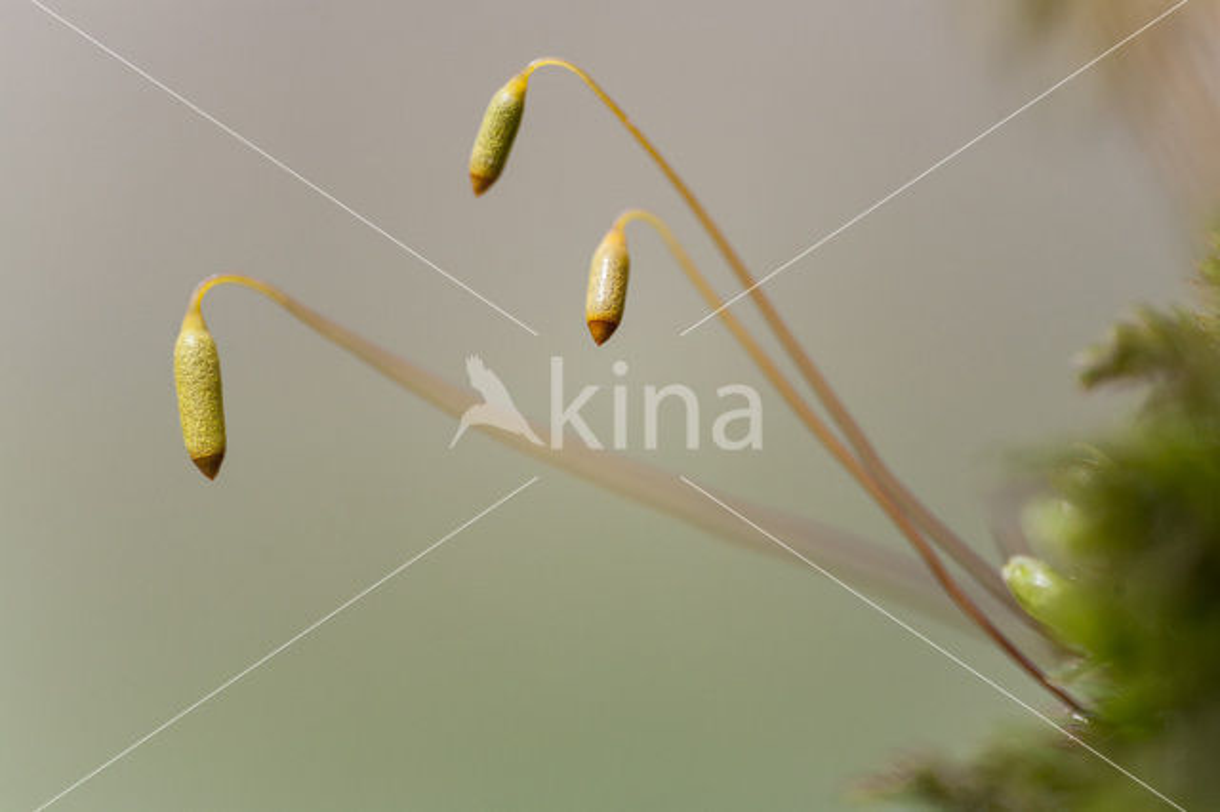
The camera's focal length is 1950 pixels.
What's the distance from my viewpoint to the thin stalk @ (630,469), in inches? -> 1.7
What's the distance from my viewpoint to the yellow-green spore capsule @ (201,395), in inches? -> 1.5
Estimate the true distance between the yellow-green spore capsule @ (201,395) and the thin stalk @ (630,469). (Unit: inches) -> 0.4
